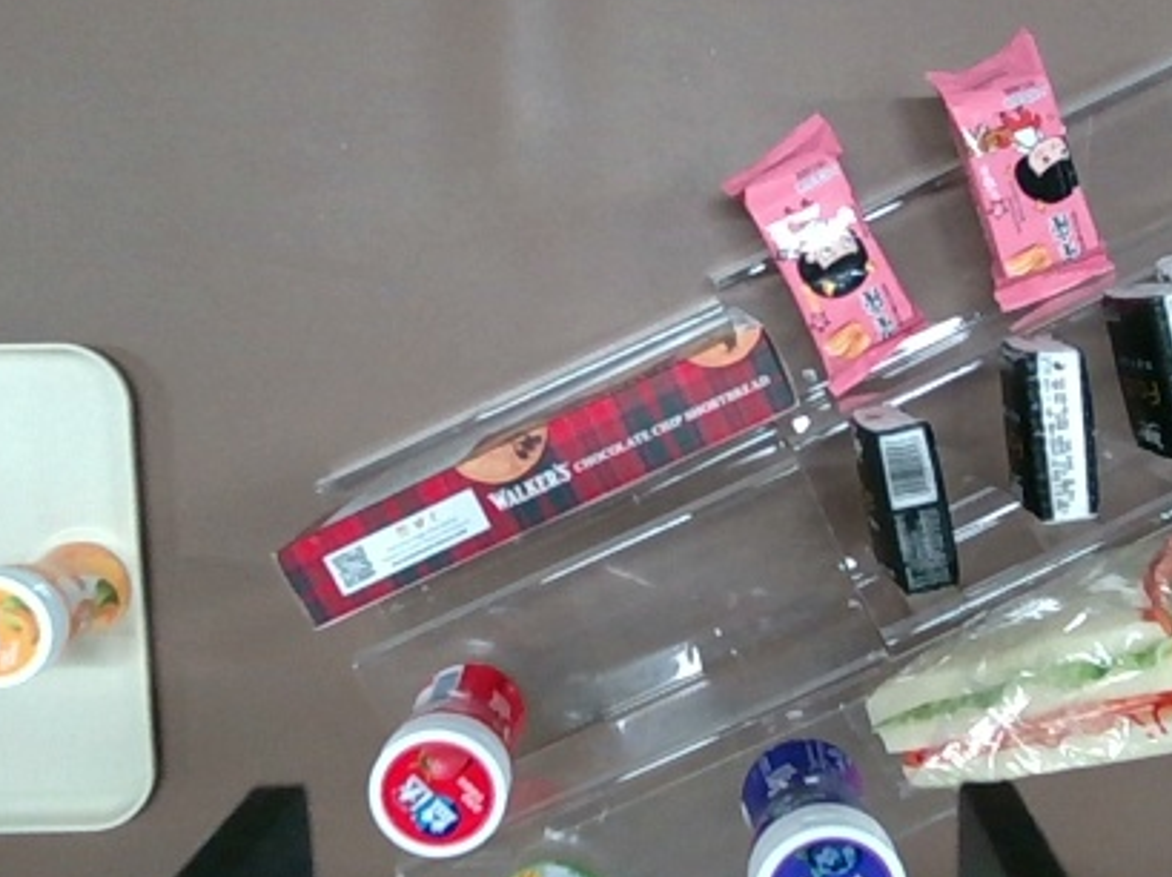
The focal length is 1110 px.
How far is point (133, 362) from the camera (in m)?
0.582
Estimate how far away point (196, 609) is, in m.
0.597
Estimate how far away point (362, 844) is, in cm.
61.5
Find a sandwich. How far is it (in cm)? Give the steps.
Position in the image: (1098, 669)
Edge pixels: (1030, 594), (1066, 765)
Size in the image = √((1066 − 1030)² + (765 − 594)²) = 175 px
Actual size ≈ 6.2 cm
Depth = focal length × actual size ÷ size in the image = 1110 × 6.2 ÷ 175 = 39.3 cm
